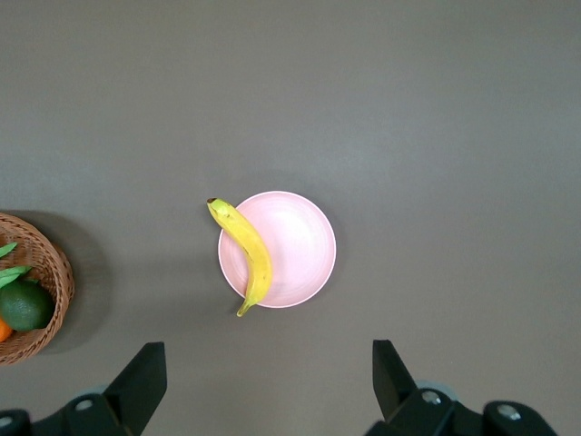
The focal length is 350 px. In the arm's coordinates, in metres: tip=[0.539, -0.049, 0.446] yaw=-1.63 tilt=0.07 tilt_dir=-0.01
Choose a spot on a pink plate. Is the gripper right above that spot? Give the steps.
Pink plate: at (295, 231)
Where the gripper would land: (285, 242)
Offset right in the image ≈ 0.018 m
Offset up in the image ≈ 0.019 m
Image right, in the arm's axes = (cos(yaw), sin(yaw)) = (cos(-1.63), sin(-1.63)) = (-0.059, -0.998)
Image up, in the arm's axes = (-sin(yaw), cos(yaw)) = (0.998, -0.059)
Move = offset right × image right + offset up × image up = 0.018 × (-0.059, -0.998) + 0.019 × (0.998, -0.059) = (0.018, -0.019) m
Goal = tip + move = (0.539, -0.049) + (0.018, -0.019) = (0.557, -0.068) m
Length of the move = √(0.018² + (-0.019)²) = 0.026 m
Lined up (within 0.02 m)? 0.026 ≥ 0.02, so no
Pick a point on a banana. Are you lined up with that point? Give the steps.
Banana: at (229, 218)
Where the gripper would land: (285, 242)
Offset right in the image ≈ -0.086 m
Offset up in the image ≈ 0.045 m
Image right, in the arm's axes = (cos(yaw), sin(yaw)) = (cos(-1.63), sin(-1.63)) = (-0.059, -0.998)
Image up, in the arm's axes = (-sin(yaw), cos(yaw)) = (0.998, -0.059)
Move = offset right × image right + offset up × image up = -0.086 × (-0.059, -0.998) + 0.045 × (0.998, -0.059) = (0.050, 0.083) m
Goal = tip + move = (0.539, -0.049) + (0.050, 0.083) = (0.589, 0.034) m
Length of the move = √(0.050² + 0.083²) = 0.097 m
Lined up (within 0.02 m)? 0.097 ≥ 0.02, so no
